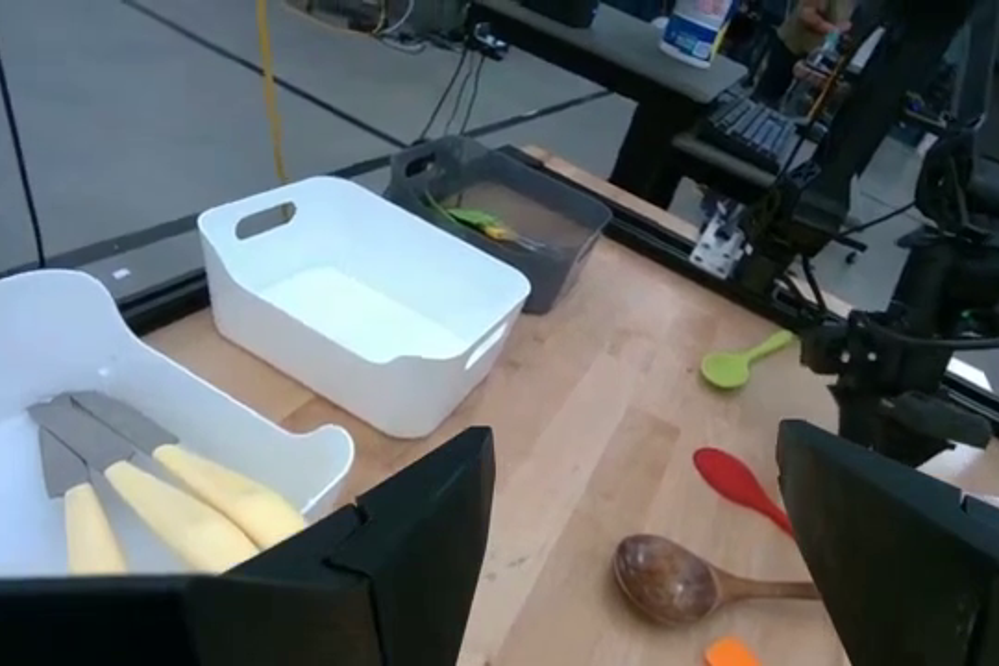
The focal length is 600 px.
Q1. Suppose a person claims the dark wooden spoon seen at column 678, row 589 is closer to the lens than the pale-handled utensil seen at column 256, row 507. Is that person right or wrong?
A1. wrong

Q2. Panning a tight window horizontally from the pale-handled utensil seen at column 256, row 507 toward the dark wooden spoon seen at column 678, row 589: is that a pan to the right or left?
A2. right

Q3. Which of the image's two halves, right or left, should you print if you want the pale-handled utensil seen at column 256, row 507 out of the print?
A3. right

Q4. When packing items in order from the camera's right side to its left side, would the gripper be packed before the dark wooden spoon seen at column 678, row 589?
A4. no

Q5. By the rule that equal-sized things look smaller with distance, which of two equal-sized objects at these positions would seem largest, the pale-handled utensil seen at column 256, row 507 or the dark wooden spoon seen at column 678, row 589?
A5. the pale-handled utensil

